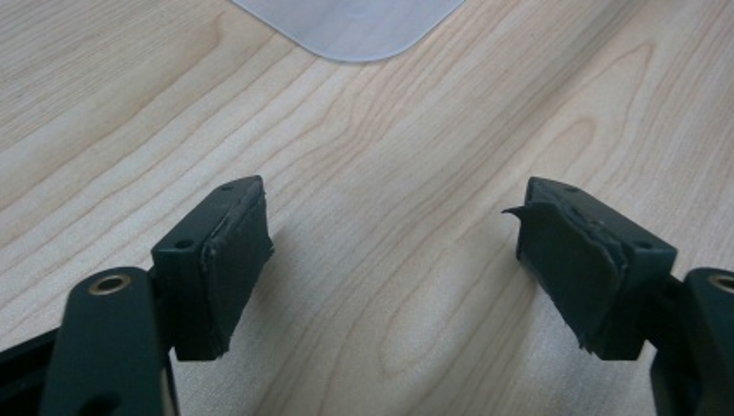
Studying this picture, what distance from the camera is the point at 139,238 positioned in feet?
0.346

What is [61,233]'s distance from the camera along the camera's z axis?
10.6 centimetres

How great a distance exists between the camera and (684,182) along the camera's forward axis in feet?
0.375

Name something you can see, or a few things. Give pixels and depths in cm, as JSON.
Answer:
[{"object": "box", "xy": [355, 26], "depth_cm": 14.2}]

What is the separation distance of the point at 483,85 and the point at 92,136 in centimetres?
13.1

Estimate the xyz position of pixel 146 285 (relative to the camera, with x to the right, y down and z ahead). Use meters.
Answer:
(-0.036, 0.013, 0.061)

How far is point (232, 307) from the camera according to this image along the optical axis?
7.4 cm

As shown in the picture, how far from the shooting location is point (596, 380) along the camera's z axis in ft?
0.296

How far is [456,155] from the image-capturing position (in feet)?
0.386

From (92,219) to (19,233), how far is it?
2.0 centimetres

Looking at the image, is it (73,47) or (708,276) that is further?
(73,47)

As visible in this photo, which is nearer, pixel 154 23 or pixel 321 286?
pixel 321 286

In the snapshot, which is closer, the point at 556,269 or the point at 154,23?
the point at 556,269

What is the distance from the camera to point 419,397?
0.088 m

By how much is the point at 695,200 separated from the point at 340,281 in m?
0.108

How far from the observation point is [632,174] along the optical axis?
11.5cm

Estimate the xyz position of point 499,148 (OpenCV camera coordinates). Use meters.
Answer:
(0.042, -0.019, 0.119)

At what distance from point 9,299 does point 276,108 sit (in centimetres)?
8.9
